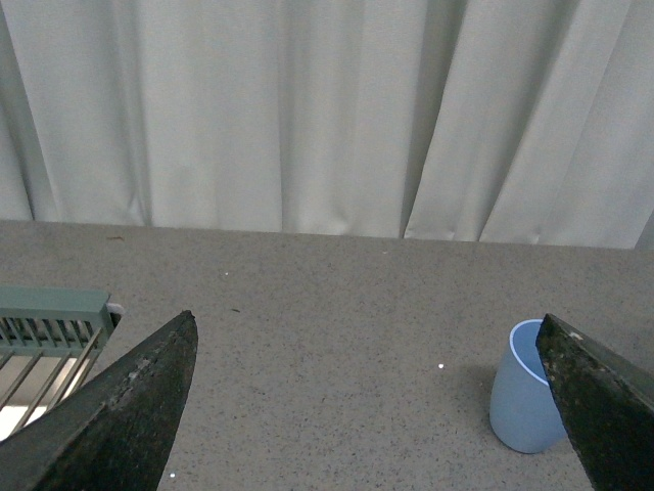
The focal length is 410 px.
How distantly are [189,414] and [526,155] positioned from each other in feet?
1.771

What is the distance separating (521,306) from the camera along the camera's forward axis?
0.545m

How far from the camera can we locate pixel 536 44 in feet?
1.692

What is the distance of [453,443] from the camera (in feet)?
1.233

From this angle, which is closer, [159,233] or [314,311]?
[314,311]

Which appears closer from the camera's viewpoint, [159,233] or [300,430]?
[300,430]

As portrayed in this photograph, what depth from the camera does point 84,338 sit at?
0.507 metres

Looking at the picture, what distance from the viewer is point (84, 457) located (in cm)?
6.1

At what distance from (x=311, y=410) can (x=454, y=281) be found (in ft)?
0.959

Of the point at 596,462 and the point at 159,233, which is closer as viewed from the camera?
the point at 596,462

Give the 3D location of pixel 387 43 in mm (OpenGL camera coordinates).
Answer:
(76, 258, -503)

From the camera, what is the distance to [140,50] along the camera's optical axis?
51.3 centimetres

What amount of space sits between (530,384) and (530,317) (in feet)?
0.765

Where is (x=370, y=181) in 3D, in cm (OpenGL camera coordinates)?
(6.6, 10.5, -61.0)

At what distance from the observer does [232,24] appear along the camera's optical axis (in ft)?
1.620

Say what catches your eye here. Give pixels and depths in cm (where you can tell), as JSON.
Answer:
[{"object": "blue cup", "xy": [519, 393]}, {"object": "pale green slatted rack", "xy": [46, 338], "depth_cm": 50.6}]

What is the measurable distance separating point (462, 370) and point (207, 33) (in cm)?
50.1

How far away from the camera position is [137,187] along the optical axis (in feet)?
2.076
